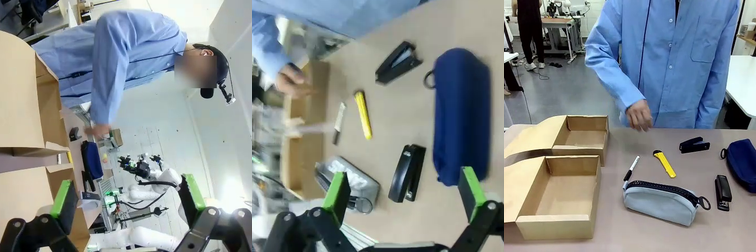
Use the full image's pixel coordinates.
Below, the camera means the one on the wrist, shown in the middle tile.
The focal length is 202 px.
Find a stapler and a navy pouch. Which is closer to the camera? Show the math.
Stapler: pixel (407, 172), depth ~ 37.3 cm
Navy pouch: pixel (461, 112), depth ~ 26.5 cm
Comparison: 26.5 < 37.3
Answer: navy pouch
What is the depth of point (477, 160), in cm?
27.8
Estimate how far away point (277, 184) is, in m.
2.13
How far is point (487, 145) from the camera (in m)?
0.30
